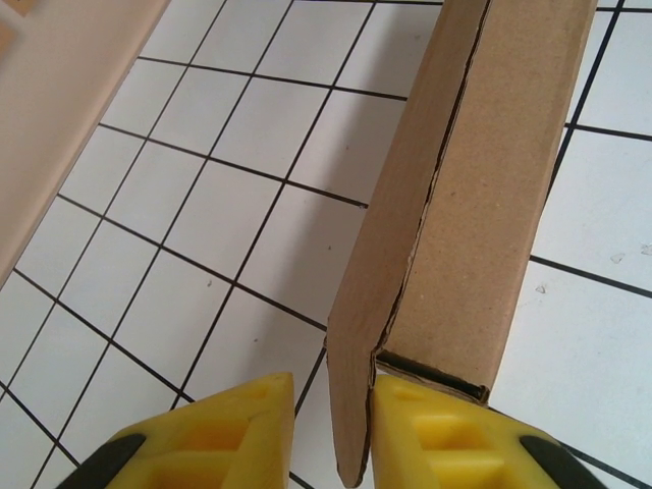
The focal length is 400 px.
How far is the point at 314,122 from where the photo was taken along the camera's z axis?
1.202 feet

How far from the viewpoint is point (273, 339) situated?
313mm

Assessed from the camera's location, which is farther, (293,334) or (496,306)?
(293,334)

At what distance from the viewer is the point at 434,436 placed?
2.85 inches

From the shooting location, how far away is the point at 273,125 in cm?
38.4

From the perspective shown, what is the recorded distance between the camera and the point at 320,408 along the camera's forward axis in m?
0.283

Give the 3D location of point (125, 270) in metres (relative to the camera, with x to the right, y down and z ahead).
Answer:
(-0.197, 0.023, 0.398)

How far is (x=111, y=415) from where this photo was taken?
349 mm

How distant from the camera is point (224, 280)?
0.349m

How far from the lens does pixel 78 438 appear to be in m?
0.355

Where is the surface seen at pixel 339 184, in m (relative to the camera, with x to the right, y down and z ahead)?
(0.013, -0.051, 0.335)

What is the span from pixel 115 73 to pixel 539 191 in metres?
0.553

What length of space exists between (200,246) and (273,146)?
0.115 meters

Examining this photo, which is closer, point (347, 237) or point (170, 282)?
point (347, 237)

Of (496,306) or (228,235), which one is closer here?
(496,306)

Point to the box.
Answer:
(489, 183)

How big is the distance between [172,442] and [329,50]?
39.4 cm

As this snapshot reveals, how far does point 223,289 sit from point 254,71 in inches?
9.12
